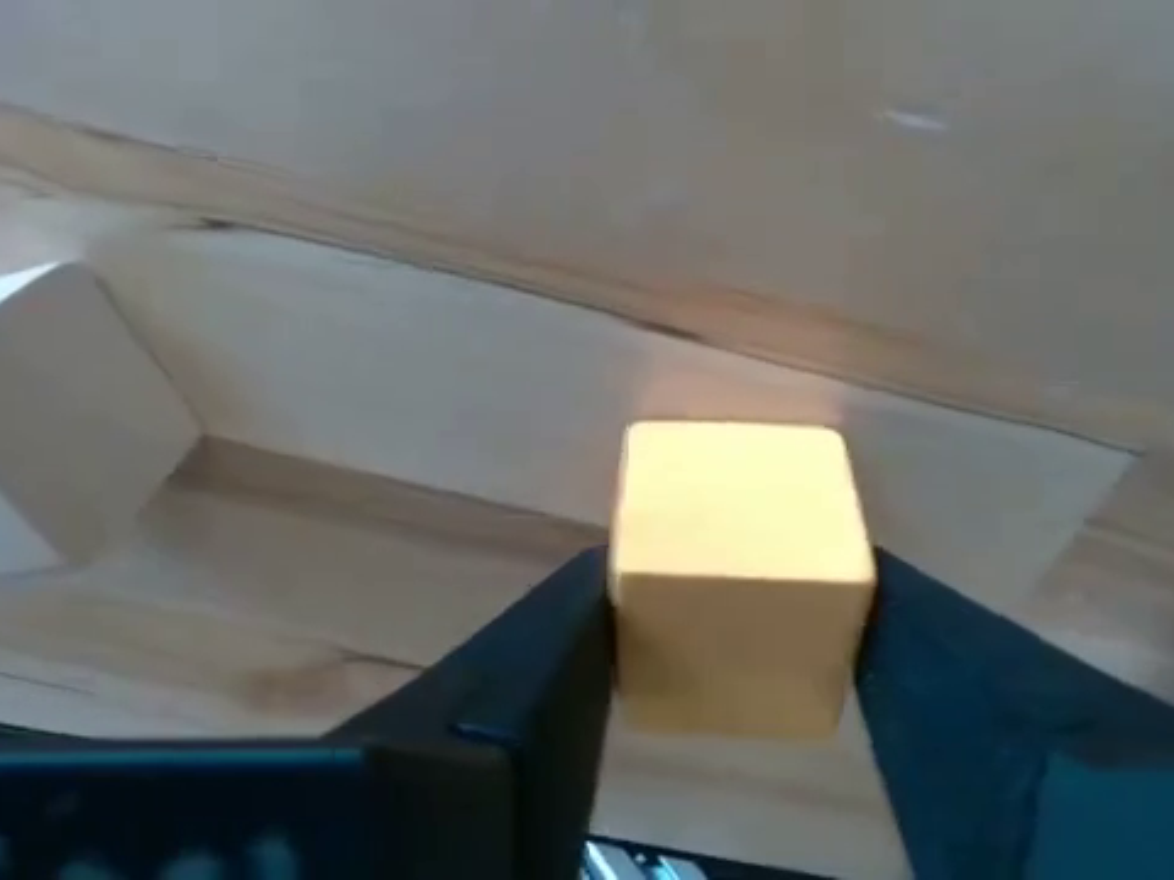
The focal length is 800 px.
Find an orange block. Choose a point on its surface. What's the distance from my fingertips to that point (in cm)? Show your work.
Where the fingertips would meet: at (740, 575), depth ≈ 10.9 cm
Orange block: at (737, 575), depth ≈ 8.8 cm
Forward = object depth - fingertip depth = 8.8 - 10.9 = -2.1 cm
Right of the fingertips ≈ -0.2 cm
Down from the fingertips ≈ -0.4 cm
Total distance = √(forward² + right² + down²) = √((-2.1)² + (-0.2)² + (-0.4)²) = 2.1 cm
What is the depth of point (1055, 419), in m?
0.11
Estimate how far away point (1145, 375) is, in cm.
10.2
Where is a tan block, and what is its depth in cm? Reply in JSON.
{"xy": [52, 441], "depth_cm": 9.3}
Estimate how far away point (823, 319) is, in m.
0.10
